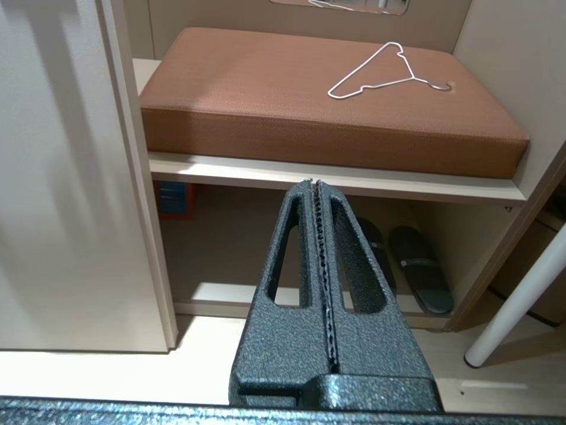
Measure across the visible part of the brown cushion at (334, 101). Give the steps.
Physical size ~ 66.6 cm
Edge pixels: (145, 87), (509, 115)
Size in the image = sqrt((509 - 145)**2 + (115 - 87)**2) = 365 px
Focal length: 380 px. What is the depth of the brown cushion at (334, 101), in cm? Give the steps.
Distance from the camera = focal length * physical size / size in the image = 380 * 66.6 / 365 = 69.3 cm
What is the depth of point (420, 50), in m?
0.96
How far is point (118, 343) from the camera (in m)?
0.81
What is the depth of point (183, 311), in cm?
90.2
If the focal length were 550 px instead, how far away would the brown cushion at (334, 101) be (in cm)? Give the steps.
Distance from the camera = focal length * physical size / size in the image = 550 * 66.6 / 365 = 100.4 cm
